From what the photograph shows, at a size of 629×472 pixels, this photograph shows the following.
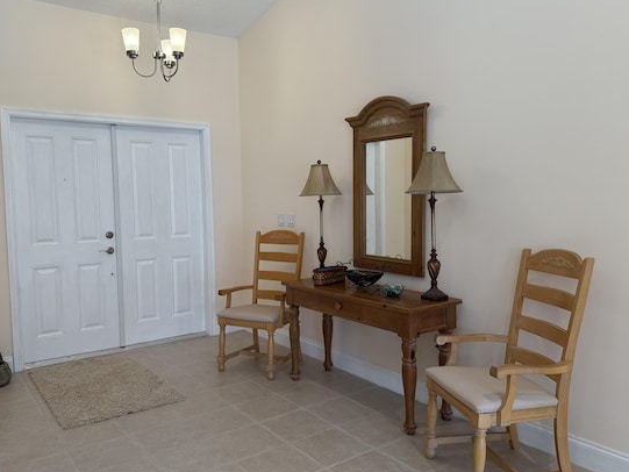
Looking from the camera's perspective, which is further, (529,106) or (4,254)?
(4,254)

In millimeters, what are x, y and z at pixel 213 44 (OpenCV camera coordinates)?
(-955, -1803, 4961)

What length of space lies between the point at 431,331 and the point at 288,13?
2.90 metres

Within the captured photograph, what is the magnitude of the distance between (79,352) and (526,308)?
3.58 metres

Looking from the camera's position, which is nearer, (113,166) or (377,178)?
(377,178)

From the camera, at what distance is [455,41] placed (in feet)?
10.3

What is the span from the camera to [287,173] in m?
4.59

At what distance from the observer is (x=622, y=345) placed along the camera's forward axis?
2.47 meters

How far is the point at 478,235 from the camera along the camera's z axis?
307 cm

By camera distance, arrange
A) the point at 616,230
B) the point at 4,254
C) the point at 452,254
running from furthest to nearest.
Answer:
the point at 4,254 → the point at 452,254 → the point at 616,230

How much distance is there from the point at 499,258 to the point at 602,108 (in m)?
0.93

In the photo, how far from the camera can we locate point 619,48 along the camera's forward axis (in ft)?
7.89

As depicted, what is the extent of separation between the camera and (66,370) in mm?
4106

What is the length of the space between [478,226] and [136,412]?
240 cm

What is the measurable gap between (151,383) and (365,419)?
5.29 ft

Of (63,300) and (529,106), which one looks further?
(63,300)

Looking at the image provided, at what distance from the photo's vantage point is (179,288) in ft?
16.4

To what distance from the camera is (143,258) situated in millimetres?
4749

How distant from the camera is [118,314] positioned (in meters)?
4.66

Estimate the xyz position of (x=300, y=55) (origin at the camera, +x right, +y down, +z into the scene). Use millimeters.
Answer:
(-116, -1488, 4344)

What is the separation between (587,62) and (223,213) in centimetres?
345

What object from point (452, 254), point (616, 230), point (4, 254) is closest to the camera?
point (616, 230)

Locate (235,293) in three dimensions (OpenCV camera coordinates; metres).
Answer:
(-0.79, 0.57, 5.27)
